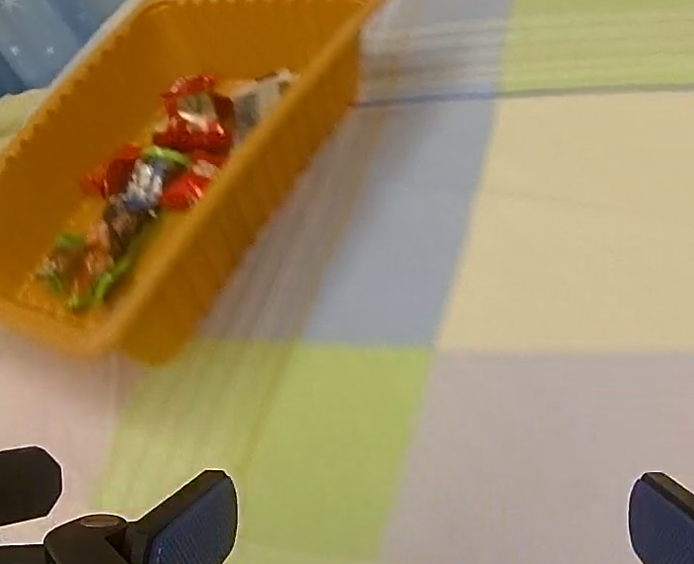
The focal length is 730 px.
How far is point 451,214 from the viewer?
36.5 cm

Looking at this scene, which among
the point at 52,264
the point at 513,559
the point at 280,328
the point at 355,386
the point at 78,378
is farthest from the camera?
the point at 52,264

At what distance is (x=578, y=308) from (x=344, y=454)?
11.6 centimetres

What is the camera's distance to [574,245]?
1.067 feet

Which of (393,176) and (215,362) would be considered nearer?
(215,362)

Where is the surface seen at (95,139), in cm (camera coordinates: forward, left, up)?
(48.8, 17.6, 9.8)

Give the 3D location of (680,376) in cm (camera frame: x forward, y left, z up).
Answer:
(26.5, -12.9, -3.7)

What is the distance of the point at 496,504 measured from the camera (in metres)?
0.261

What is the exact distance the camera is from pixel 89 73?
48.0cm

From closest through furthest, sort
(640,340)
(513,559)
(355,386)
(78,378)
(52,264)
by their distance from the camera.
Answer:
(513,559), (640,340), (355,386), (78,378), (52,264)

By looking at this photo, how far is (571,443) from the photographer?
0.266 m

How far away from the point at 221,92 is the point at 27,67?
923 millimetres

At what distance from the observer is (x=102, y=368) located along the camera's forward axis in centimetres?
38.1

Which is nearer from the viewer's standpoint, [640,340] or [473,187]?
[640,340]

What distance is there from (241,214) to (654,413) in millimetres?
224

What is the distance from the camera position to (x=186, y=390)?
1.155 feet

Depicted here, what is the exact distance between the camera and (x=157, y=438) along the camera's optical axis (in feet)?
1.112

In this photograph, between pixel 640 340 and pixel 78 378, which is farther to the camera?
pixel 78 378

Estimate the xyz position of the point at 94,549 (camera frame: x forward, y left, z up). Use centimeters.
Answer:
(8.5, 3.2, -3.3)

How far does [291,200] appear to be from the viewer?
1.361 feet

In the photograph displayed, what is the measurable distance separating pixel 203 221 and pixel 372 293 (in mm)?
86

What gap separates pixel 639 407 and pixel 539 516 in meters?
0.057
